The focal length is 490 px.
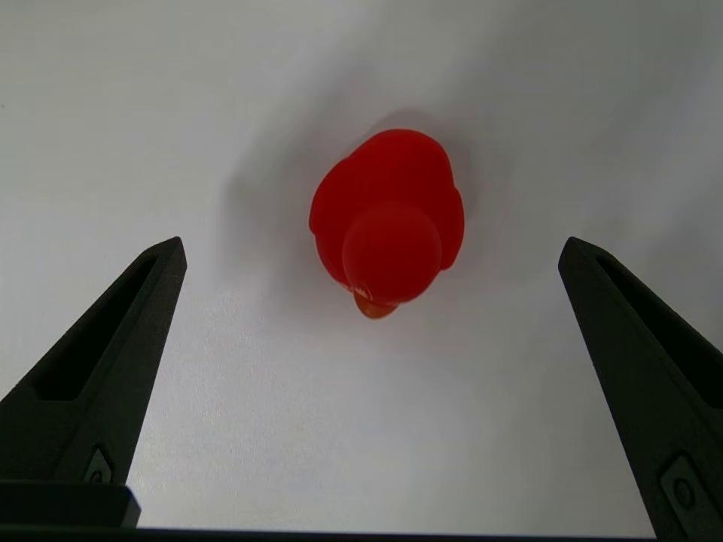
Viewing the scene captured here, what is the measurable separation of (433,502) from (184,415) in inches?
3.87

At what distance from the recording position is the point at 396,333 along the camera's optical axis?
17.8 cm

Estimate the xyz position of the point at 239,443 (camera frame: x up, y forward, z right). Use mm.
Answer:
(-62, 171, -44)

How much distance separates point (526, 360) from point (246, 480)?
113 millimetres

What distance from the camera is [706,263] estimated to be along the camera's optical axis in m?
0.195

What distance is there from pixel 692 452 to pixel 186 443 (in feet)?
0.482

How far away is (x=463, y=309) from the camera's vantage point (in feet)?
0.596

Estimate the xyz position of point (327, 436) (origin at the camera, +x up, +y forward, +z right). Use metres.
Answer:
(-0.061, 0.176, -0.013)

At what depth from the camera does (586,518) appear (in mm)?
197

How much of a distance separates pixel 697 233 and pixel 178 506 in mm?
218

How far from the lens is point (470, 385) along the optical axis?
7.27 inches

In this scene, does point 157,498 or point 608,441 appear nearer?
point 157,498

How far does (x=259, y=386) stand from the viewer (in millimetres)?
171

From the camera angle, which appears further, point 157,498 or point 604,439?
point 604,439

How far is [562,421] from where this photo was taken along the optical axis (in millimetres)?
192

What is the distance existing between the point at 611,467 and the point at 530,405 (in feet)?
0.144

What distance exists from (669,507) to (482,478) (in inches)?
4.20

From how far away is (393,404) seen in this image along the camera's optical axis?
0.590 feet

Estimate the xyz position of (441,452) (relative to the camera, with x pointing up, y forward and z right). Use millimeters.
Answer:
(-68, 184, 30)

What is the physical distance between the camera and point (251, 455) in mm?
172

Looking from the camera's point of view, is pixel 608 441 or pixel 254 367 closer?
pixel 254 367
